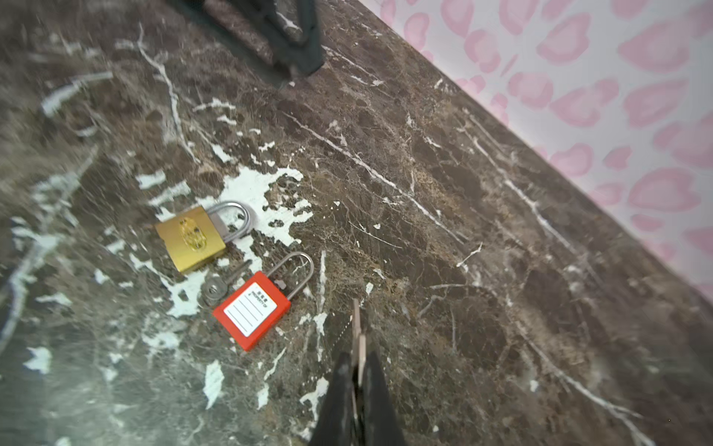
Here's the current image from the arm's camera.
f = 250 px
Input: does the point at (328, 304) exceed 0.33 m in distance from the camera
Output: no
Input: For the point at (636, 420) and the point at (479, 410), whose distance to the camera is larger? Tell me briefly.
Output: It would be the point at (636, 420).
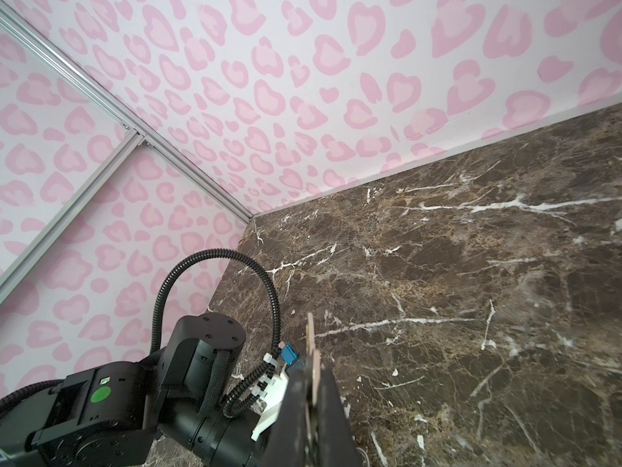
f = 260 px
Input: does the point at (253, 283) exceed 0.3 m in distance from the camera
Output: yes
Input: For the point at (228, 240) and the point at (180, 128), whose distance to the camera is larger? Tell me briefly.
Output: It would be the point at (228, 240).
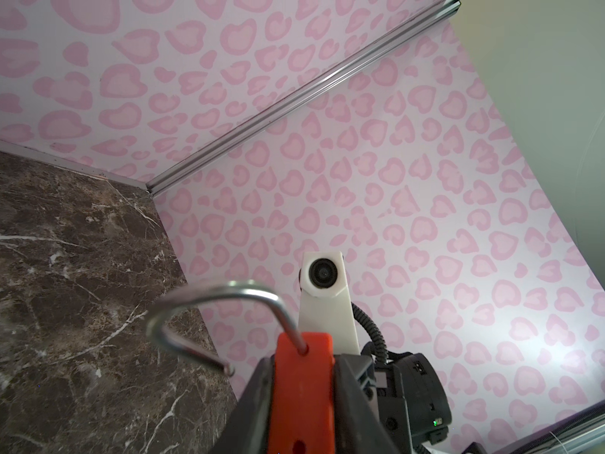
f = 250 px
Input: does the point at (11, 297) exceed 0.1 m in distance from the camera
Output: yes
